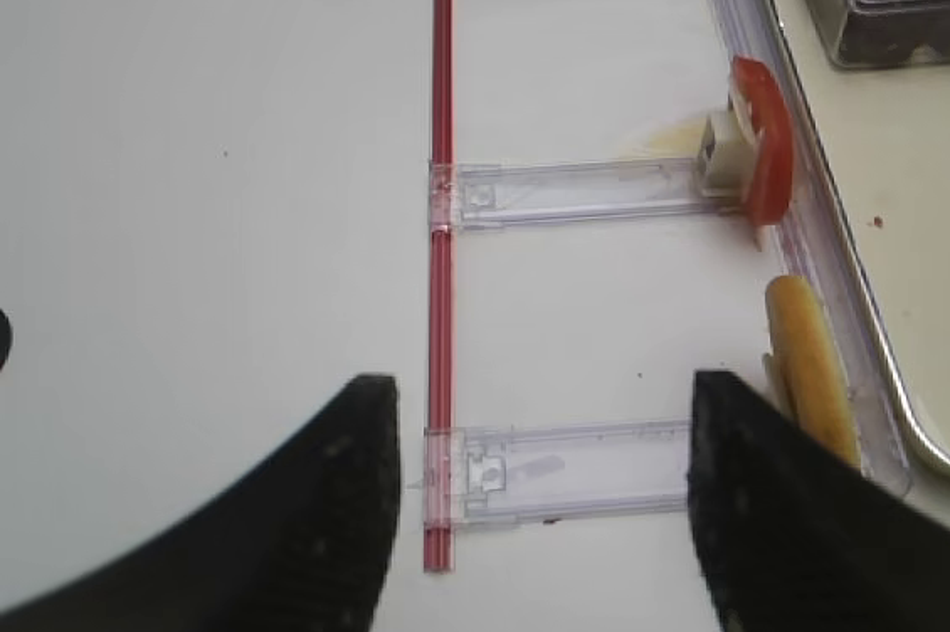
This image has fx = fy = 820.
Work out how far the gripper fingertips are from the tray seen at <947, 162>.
14.3 in.
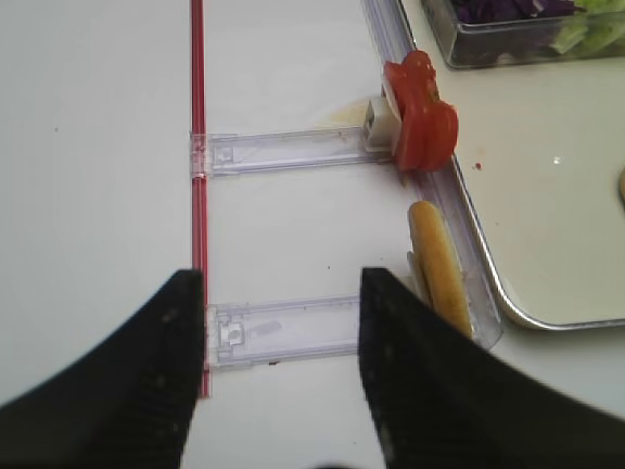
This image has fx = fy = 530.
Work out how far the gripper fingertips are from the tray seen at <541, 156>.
13.7 in.
